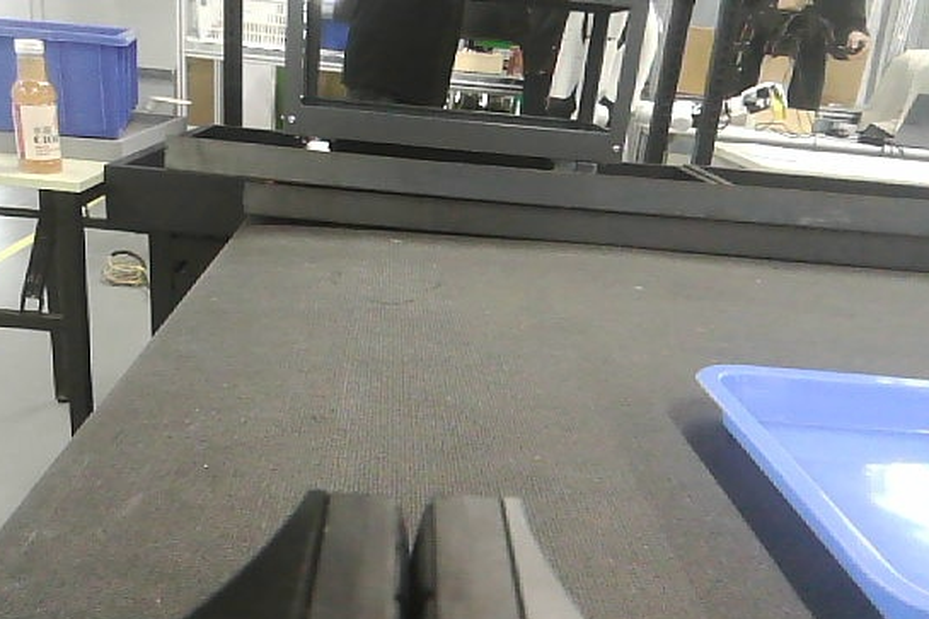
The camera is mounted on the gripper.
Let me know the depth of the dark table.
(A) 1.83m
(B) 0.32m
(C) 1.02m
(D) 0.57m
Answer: D
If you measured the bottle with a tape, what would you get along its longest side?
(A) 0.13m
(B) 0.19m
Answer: B
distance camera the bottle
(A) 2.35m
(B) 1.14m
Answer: B
